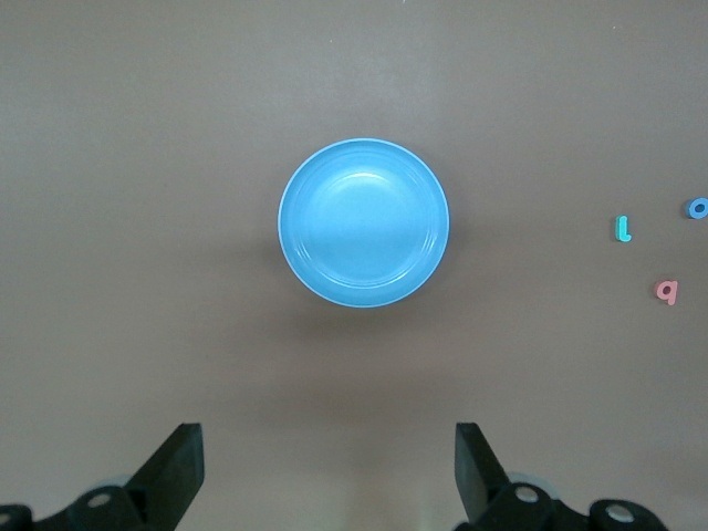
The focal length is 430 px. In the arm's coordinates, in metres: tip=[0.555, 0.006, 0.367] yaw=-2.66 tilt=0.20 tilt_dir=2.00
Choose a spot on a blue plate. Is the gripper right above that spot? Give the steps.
Blue plate: at (362, 216)
Where the gripper would land: (351, 234)
Error right in the image ≈ 0.014 m
Error up in the image ≈ 0.022 m
Image right, in the arm's axes = (cos(yaw), sin(yaw)) = (cos(-2.66), sin(-2.66)) = (-0.886, -0.463)
Image up, in the arm's axes = (-sin(yaw), cos(yaw)) = (0.463, -0.886)
Move = error right × image right + error up × image up = 0.014 × (-0.886, -0.463) + 0.022 × (0.463, -0.886) = (-0.002, -0.026) m
Target = tip + move = (0.555, 0.006) + (-0.002, -0.026) = (0.553, -0.020) m
Distance to move = √((-0.002)² + (-0.026)²) = 0.026 m
Lined up (within 0.02 m)? 0.026 ≥ 0.02, so no
